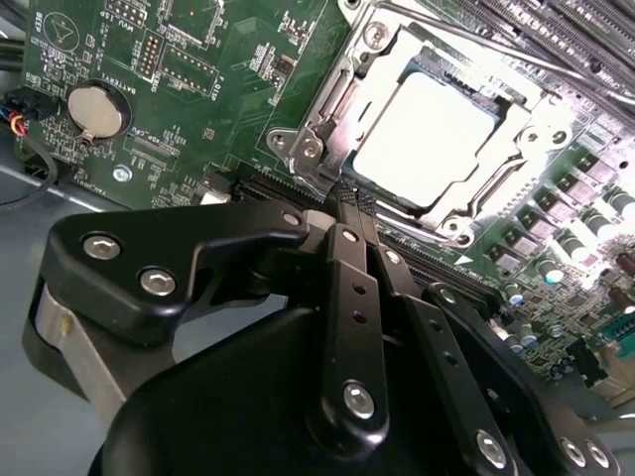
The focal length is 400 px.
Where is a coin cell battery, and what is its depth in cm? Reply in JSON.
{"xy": [95, 110], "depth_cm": 14.7}
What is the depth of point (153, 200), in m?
0.175
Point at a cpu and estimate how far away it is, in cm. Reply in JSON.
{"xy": [426, 139], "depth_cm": 14.6}
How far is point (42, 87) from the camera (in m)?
0.149
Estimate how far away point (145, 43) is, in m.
0.139
